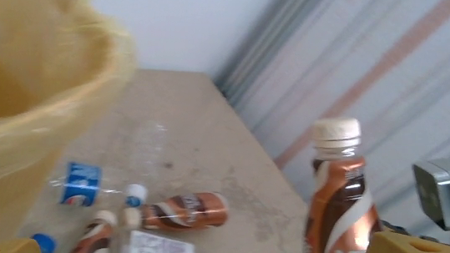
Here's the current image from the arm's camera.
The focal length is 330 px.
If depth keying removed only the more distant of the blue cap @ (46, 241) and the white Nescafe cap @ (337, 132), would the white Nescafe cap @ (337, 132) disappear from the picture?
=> no
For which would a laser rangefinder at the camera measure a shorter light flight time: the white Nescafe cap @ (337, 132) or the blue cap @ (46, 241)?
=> the white Nescafe cap
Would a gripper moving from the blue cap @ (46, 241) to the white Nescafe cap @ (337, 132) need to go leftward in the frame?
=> no
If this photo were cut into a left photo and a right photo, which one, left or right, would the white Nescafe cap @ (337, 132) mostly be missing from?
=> left
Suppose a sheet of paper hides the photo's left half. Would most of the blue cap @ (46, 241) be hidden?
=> yes
